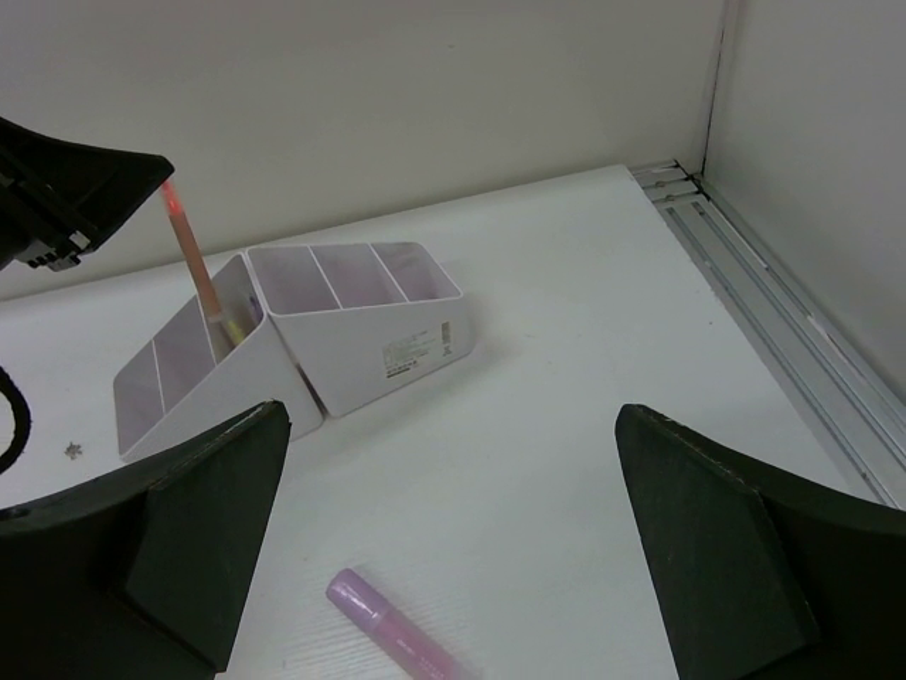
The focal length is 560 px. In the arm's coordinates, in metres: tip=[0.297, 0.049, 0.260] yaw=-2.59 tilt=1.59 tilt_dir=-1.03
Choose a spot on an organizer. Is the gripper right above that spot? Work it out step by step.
Organizer: at (184, 400)
Going straight down, the gripper lands at: (521, 656)
Gap right in the picture ≈ -0.219 m
Gap up in the picture ≈ 0.148 m
Picture right, in the arm's axes = (cos(yaw), sin(yaw)) = (cos(-2.59), sin(-2.59)) = (-0.852, -0.524)
Picture up, in the arm's axes = (-sin(yaw), cos(yaw)) = (0.524, -0.852)
Move = gap right × picture right + gap up × picture up = -0.219 × (-0.852, -0.524) + 0.148 × (0.524, -0.852) = (0.264, -0.011) m
Target = tip + move = (0.297, 0.049) + (0.264, -0.011) = (0.561, 0.038) m
Length of the move = √(0.264² + (-0.011)²) = 0.264 m
Lined up (within 0.02 m)? 0.264 ≥ 0.02, so no
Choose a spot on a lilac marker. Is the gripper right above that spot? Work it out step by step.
Lilac marker: at (378, 619)
Going straight down, the gripper lands at: (521, 656)
Gap right in the picture ≈ -0.088 m
Gap up in the picture ≈ 0.021 m
Picture right, in the arm's axes = (cos(yaw), sin(yaw)) = (cos(-2.59), sin(-2.59)) = (-0.852, -0.524)
Picture up, in the arm's axes = (-sin(yaw), cos(yaw)) = (0.524, -0.852)
Move = gap right × picture right + gap up × picture up = -0.088 × (-0.852, -0.524) + 0.021 × (0.524, -0.852) = (0.086, 0.028) m
Target = tip + move = (0.297, 0.049) + (0.086, 0.028) = (0.383, 0.077) m
Length of the move = √(0.086² + 0.028²) = 0.090 m
Lined up (within 0.02 m)? 0.090 ≥ 0.02, so no
